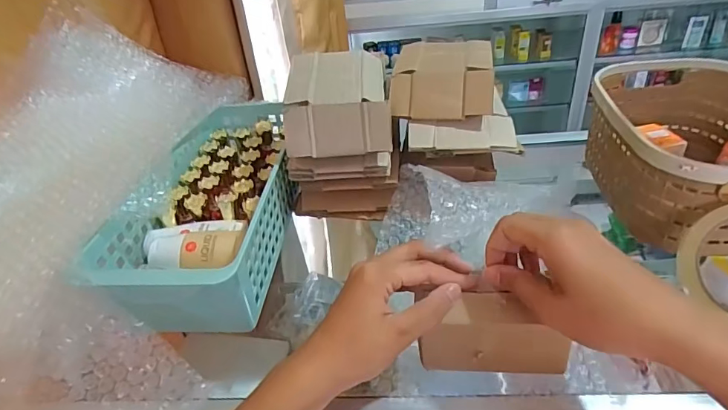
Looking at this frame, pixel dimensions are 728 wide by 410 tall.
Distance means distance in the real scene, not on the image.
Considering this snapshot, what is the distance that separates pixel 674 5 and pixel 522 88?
1.863 ft

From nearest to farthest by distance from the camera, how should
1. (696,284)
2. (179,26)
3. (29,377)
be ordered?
(29,377) → (696,284) → (179,26)

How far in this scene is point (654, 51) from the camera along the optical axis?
1709mm

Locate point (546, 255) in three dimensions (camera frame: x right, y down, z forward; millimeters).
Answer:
(109, 30, 268)

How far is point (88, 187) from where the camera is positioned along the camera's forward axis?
0.411 m

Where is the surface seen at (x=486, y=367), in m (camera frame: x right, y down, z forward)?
(0.088, 0.116, 0.320)

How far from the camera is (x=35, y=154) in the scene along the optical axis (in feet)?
1.513

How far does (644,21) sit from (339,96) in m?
1.737

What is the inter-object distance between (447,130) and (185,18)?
402mm

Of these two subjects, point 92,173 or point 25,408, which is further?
point 92,173

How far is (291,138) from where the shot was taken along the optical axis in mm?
422

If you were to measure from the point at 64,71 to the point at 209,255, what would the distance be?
0.322 metres

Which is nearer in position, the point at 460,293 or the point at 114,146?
the point at 460,293

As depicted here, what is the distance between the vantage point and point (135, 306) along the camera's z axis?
1.051 ft

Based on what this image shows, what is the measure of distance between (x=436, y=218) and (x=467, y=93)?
0.170 m

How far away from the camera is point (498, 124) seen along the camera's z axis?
436 millimetres

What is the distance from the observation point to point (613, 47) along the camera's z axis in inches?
68.65

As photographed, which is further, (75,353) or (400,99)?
(400,99)

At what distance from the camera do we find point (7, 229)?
383 millimetres

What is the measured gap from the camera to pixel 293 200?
504mm

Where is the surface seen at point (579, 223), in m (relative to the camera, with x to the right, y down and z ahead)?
(0.132, 0.011, 0.275)

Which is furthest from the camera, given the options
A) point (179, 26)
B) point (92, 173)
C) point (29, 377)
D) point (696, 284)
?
point (179, 26)

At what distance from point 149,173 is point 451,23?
5.239 ft
